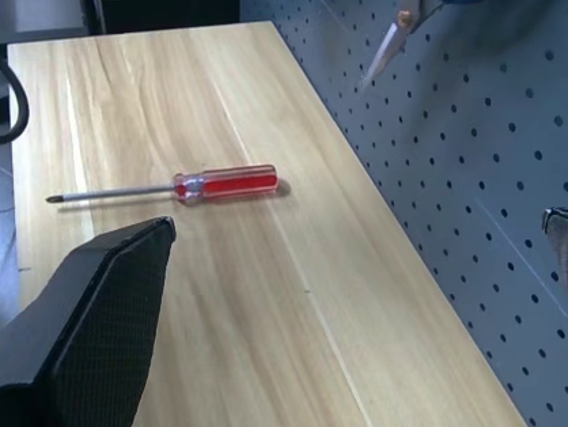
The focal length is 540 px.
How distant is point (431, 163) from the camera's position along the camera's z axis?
0.380 m

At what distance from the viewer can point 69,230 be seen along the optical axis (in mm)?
422

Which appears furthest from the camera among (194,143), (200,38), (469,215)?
(200,38)

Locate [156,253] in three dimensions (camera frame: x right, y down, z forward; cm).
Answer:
(-2.3, 0.7, 9.8)

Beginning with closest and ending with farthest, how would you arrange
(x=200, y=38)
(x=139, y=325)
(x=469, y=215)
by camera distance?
(x=139, y=325), (x=469, y=215), (x=200, y=38)

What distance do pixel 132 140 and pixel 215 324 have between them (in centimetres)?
20.7

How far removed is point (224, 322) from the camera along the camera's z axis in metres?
0.380

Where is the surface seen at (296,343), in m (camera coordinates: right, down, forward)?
(0.009, 0.089, 0.373)

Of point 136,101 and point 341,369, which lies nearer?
point 341,369

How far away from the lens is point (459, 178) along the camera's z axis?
351 mm

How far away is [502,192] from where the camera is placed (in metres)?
0.313

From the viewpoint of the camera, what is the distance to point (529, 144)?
0.926 ft

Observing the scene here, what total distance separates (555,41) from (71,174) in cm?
38.2

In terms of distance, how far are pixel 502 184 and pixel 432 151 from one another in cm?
7.3

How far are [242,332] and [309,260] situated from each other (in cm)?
7.9

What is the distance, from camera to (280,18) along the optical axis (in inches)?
24.39

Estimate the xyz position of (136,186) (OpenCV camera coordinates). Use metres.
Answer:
(-0.124, -0.023, 0.458)

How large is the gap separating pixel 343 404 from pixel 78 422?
30.3 centimetres

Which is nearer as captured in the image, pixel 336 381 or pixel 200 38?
pixel 336 381

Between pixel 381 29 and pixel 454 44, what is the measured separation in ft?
0.312

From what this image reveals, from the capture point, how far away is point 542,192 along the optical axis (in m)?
0.282

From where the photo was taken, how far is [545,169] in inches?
10.83
